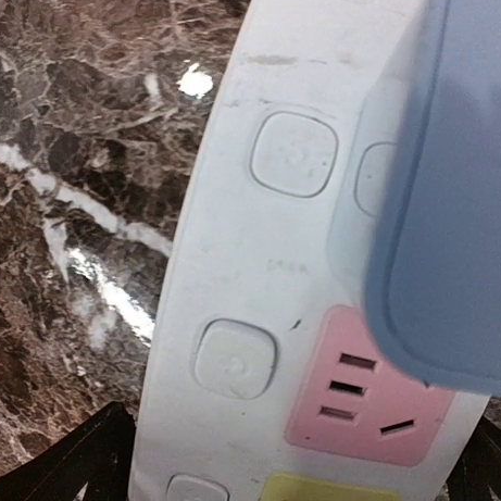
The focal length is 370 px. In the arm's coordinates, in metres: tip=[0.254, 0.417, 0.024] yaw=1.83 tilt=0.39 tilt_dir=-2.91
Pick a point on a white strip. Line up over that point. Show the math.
White strip: pixel (223, 251)
Where the gripper would land: (290, 430)
Offset right in the image: about -0.012 m
Offset up in the image: about 0.052 m
Image right, in the arm's axes = (cos(yaw), sin(yaw)) = (cos(1.83), sin(1.83)) = (-0.256, 0.967)
Image up, in the arm's axes = (-sin(yaw), cos(yaw)) = (-0.967, -0.256)
Move = offset right * image right + offset up * image up = -0.012 * (-0.256, 0.967) + 0.052 * (-0.967, -0.256) = (-0.047, -0.025) m
New position = tip + move = (0.254, 0.417) + (-0.047, -0.025) = (0.207, 0.392) m
Distance to move = sqrt((-0.047)^2 + (-0.025)^2) = 0.053 m
Lined up before the move (within 0.02 m)? 0.053 >= 0.02, so no
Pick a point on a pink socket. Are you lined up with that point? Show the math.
Pink socket: pixel (370, 398)
Where the gripper would land: (290, 430)
Offset right in the image: about 0.017 m
Offset up in the image: about 0.021 m
Image right, in the arm's axes = (cos(yaw), sin(yaw)) = (cos(1.83), sin(1.83)) = (-0.256, 0.967)
Image up, in the arm's axes = (-sin(yaw), cos(yaw)) = (-0.967, -0.256)
Move = offset right * image right + offset up * image up = 0.017 * (-0.256, 0.967) + 0.021 * (-0.967, -0.256) = (-0.025, 0.011) m
New position = tip + move = (0.254, 0.417) + (-0.025, 0.011) = (0.229, 0.428) m
Distance to move = sqrt((-0.025)^2 + 0.011^2) = 0.027 m
Lined up (within 0.02 m)? 0.027 >= 0.02, so no
